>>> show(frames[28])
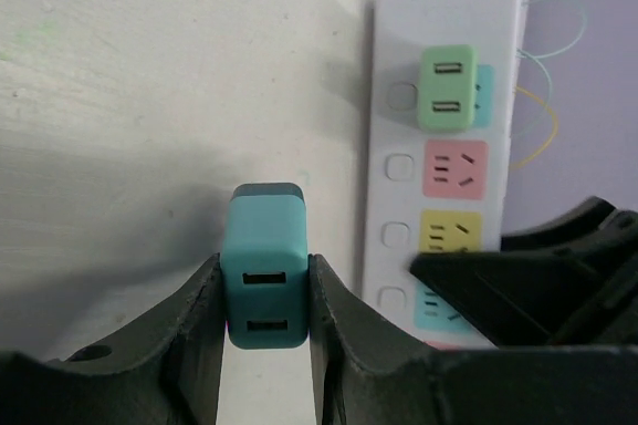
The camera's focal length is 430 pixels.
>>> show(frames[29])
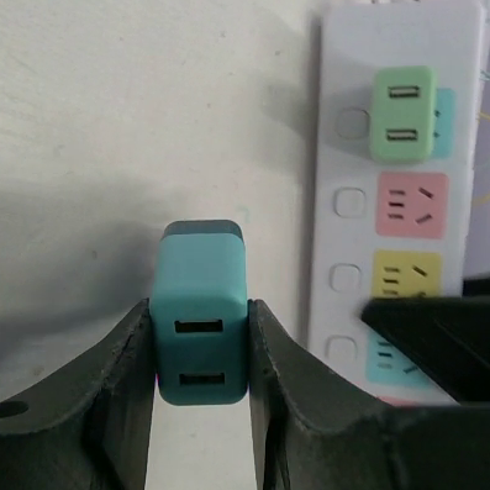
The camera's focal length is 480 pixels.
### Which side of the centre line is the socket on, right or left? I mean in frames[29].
Right

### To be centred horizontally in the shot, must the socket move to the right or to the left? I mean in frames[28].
Left

